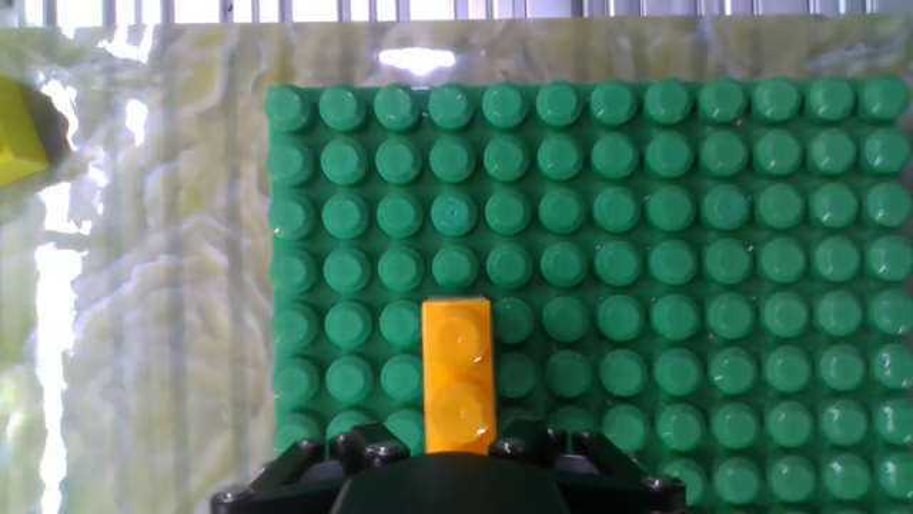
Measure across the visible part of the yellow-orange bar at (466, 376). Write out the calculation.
True span ≈ 3.1 cm
Endpoints: (424, 378), (493, 375)
Span in the image = √((493 − 424)² + (378 − 375)²) = 69 px
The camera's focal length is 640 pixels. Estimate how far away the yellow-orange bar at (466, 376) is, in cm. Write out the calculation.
Depth = focal length × true span ÷ span in the image = 640 × 3.1 ÷ 69 = 28.8 cm
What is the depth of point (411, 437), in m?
0.365
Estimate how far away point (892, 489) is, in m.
0.374
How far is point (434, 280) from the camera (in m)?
0.376
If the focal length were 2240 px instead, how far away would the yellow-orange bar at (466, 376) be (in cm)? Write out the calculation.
Depth = focal length × true span ÷ span in the image = 2240 × 3.1 ÷ 69 = 100.6 cm
